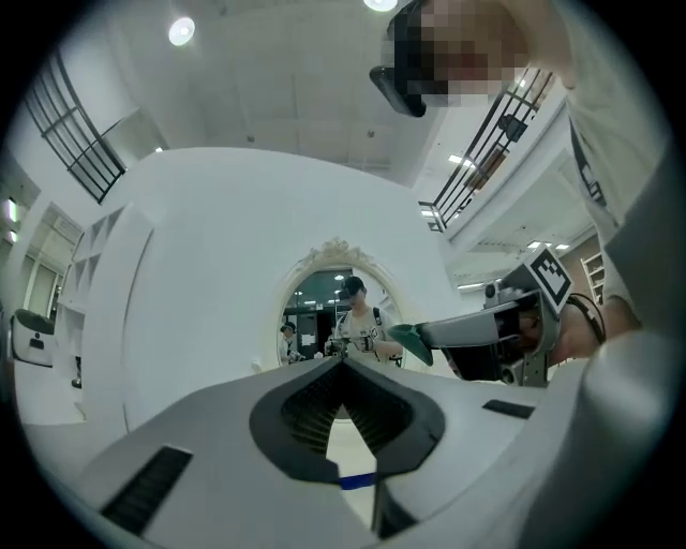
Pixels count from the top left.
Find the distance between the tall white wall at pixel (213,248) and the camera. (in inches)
24.1
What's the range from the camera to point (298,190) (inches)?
30.7
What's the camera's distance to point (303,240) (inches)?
25.2
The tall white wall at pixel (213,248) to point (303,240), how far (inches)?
16.7
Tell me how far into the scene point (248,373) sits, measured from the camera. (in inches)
17.2
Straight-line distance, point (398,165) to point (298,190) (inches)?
184.3
